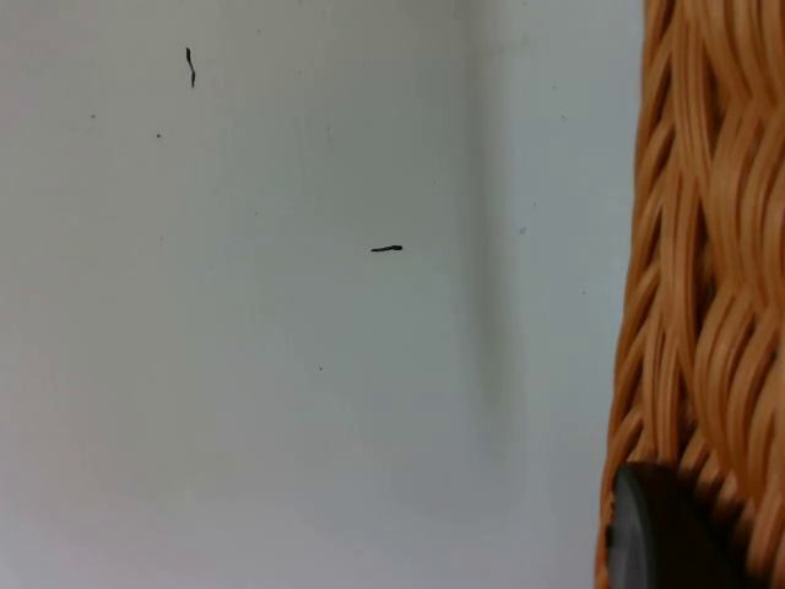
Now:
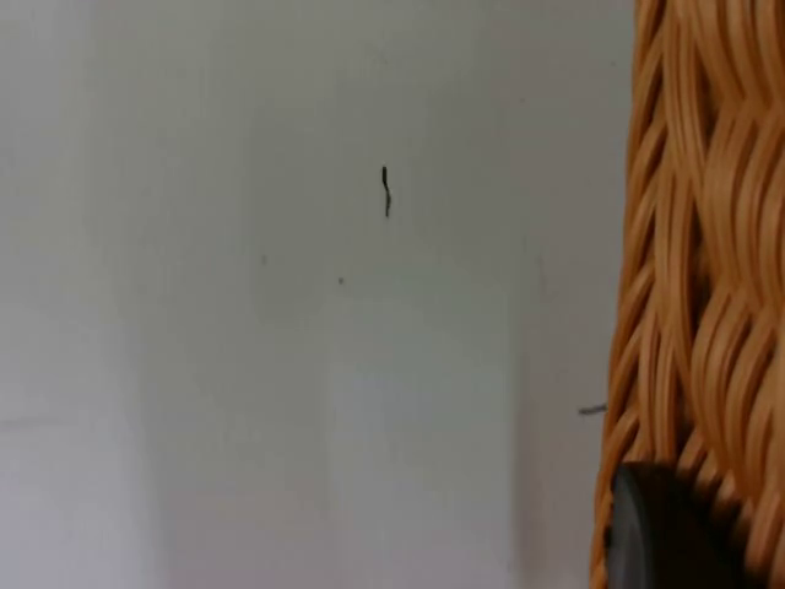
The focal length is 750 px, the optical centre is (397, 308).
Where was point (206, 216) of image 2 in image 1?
[46, 84]
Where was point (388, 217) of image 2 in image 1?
[197, 90]
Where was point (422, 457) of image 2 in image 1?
[243, 282]
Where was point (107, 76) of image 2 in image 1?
out of view
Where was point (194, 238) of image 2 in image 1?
[37, 101]
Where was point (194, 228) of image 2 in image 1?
[36, 93]
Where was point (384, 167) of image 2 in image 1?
[188, 48]
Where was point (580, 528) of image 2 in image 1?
[384, 346]
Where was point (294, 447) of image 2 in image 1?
[133, 269]
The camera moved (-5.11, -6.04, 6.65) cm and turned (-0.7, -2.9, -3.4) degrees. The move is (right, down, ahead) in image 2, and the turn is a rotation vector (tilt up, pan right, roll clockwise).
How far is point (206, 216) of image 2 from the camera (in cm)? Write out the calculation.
Same point in image 1: (46, 84)
Lens distortion: small
Corrected for the turn = (46, 84) rotated by (0.7, 2.9, 3.4) degrees = (104, 60)
Disparity in y = 60 - 216 = -156 px
Pixels from centre = 60 - 308 = -248 px
Depth = (focal length · move down - pixels from centre · move ahead) / disparity = (750 · (-6.04) - (-248) · 6.65) / (-156) = (-4530 - (-1649.2)) / (-156) = -2880.8 / (-156) = 18.5 cm
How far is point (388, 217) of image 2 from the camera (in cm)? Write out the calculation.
Same point in image 1: (197, 90)
Lens distortion: small
Corrected for the turn = (197, 90) rotated by (0.7, 2.9, 3.4) degrees = (250, 72)
Disparity in y = 72 - 217 = -145 px
Pixels from centre = 72 - 308 = -236 px
Depth = (focal length · move down - pixels from centre · move ahead) / disparity = (750 · (-6.04) - (-236) · 6.65) / (-145) = (-4530 - (-1569.4)) / (-145) = -2960.6 / (-145) = 20.4 cm
